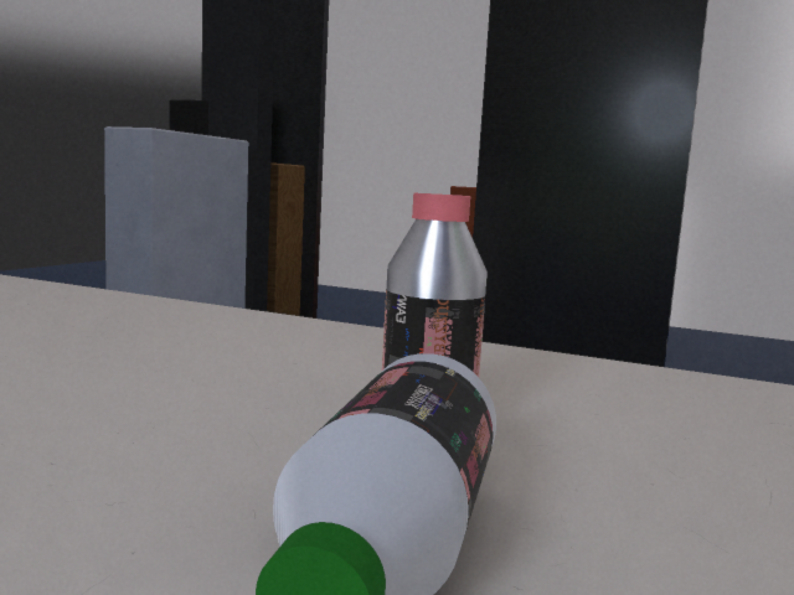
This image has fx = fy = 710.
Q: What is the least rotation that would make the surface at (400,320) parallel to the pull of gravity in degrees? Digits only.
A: 0
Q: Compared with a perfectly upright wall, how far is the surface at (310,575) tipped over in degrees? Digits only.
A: 0
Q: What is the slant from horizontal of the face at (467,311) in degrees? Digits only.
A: 90
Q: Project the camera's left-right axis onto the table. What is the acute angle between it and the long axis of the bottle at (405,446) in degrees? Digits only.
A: 76
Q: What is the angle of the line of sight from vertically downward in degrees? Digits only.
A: 81
